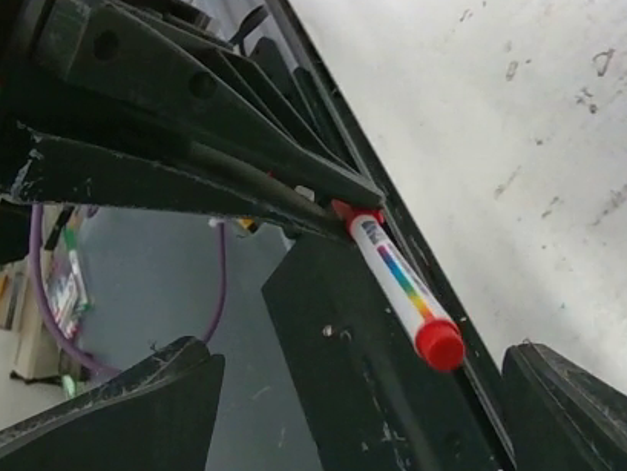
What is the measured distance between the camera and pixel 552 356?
12.3cm

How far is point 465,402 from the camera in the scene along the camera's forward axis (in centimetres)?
36.9

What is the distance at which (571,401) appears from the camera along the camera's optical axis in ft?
0.32

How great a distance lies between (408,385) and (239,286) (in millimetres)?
226

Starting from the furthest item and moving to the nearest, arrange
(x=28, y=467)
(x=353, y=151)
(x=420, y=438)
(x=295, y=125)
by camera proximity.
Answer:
(x=353, y=151), (x=420, y=438), (x=295, y=125), (x=28, y=467)

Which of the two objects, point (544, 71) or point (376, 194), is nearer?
point (376, 194)

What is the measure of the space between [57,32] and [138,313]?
0.62 meters

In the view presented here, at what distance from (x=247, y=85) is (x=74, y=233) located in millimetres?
805

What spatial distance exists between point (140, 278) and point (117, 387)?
0.69 metres

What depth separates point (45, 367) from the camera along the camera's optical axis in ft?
8.26

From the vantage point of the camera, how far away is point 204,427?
5.50 inches

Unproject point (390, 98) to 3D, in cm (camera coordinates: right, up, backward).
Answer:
(5.5, 9.5, -47.1)

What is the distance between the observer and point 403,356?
0.41 m

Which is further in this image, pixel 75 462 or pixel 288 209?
pixel 288 209

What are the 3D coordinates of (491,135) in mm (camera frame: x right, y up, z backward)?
(105, 58, -387)

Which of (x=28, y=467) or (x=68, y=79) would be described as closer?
(x=28, y=467)

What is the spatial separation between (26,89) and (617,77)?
0.897 feet

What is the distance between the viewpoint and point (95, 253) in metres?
0.92

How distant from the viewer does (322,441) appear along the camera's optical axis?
0.46 meters

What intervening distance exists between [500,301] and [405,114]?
0.511 feet

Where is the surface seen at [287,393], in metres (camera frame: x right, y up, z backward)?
(-0.019, -0.120, -0.504)

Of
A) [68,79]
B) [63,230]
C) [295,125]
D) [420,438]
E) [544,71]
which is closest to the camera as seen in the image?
[68,79]

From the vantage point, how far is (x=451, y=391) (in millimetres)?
378
